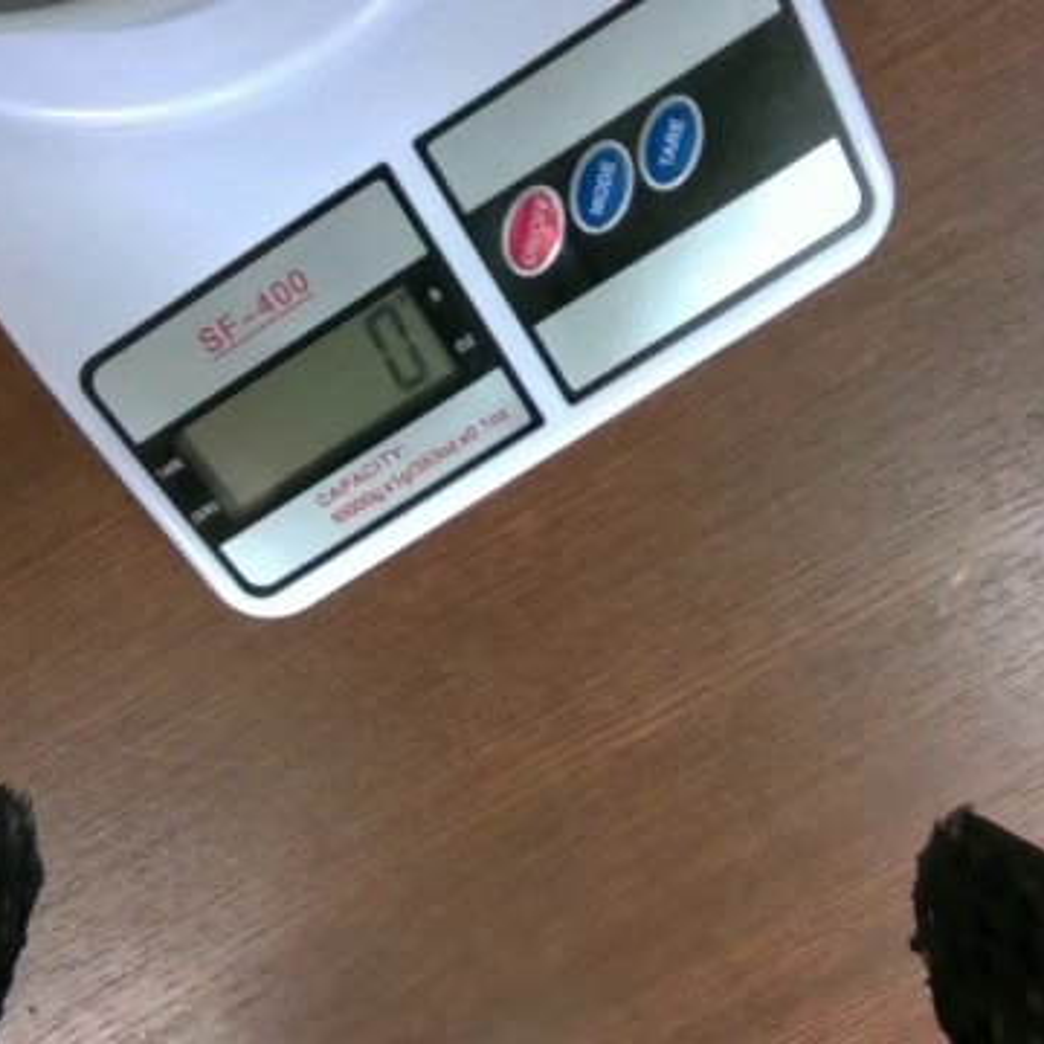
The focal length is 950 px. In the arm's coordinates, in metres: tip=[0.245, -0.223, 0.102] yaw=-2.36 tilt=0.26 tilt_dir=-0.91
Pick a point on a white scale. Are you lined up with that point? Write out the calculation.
White scale: at (355, 233)
Spot straight below the gripper: (473, 574)
Gap right in the picture ≈ -0.021 m
Gap up in the picture ≈ 0.069 m
Picture right, in the arm's axes = (cos(yaw), sin(yaw)) = (cos(-2.36), sin(-2.36)) = (-0.710, -0.704)
Picture up, in the arm's axes = (-sin(yaw), cos(yaw)) = (0.704, -0.710)
Move = gap right × picture right + gap up × picture up = -0.021 × (-0.710, -0.704) + 0.069 × (0.704, -0.710) = (0.063, -0.034) m
New position = tip + move = (0.245, -0.223) + (0.063, -0.034) = (0.308, -0.257) m
Distance to move = √(0.063² + (-0.034)²) = 0.072 m
Lined up (within 0.02 m)? 0.072 ≥ 0.02, so no
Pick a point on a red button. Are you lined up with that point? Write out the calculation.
Red button: at (535, 216)
Spot straight below the gripper: (473, 574)
Gap right in the picture ≈ 0.011 m
Gap up in the picture ≈ 0.072 m
Picture right, in the arm's axes = (cos(yaw), sin(yaw)) = (cos(-2.36), sin(-2.36)) = (-0.710, -0.704)
Picture up, in the arm's axes = (-sin(yaw), cos(yaw)) = (0.704, -0.710)
Move = gap right × picture right + gap up × picture up = 0.011 × (-0.710, -0.704) + 0.072 × (0.704, -0.710) = (0.043, -0.059) m
New position = tip + move = (0.245, -0.223) + (0.043, -0.059) = (0.288, -0.282) m
Distance to move = √(0.043² + (-0.059)²) = 0.073 m
Lined up (within 0.02 m)? 0.073 ≥ 0.02, so no
